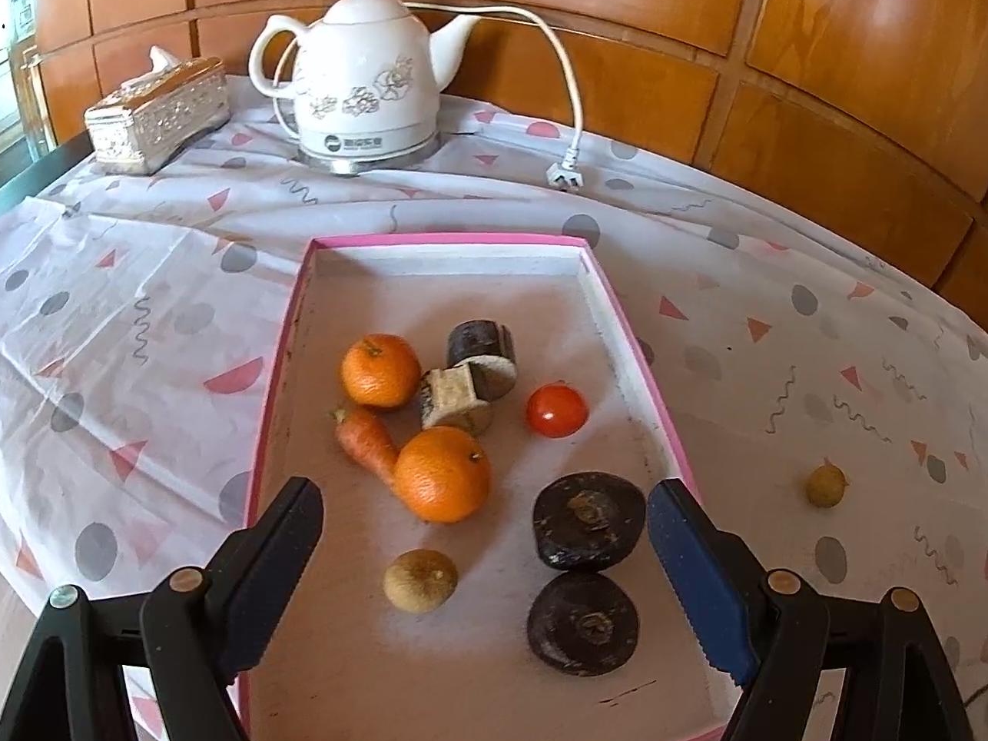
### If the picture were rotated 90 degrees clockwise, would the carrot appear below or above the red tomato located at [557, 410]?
above

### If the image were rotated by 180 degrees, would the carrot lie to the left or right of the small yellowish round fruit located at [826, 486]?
right

